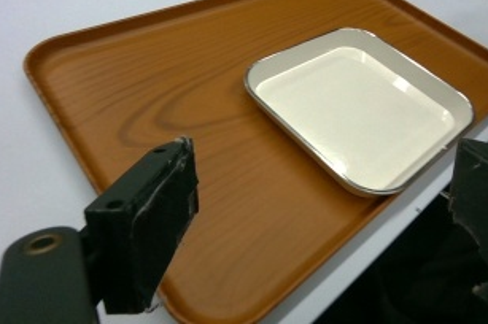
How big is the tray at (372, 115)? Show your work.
Physical size ~ 15.2 cm
Edges: (302, 43), (427, 164)
Apparent size = sqrt((427 - 302)**2 + (164 - 43)**2) = 174 px
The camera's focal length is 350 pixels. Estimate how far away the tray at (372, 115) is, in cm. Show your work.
Distance = focal length * physical size / apparent size = 350 * 15.2 / 174 = 30.6 cm
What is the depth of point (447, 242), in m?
0.224
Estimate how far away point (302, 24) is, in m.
0.370
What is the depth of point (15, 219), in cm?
19.0
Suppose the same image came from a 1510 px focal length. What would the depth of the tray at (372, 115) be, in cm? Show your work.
Distance = focal length * physical size / apparent size = 1510 * 15.2 / 174 = 131.9 cm
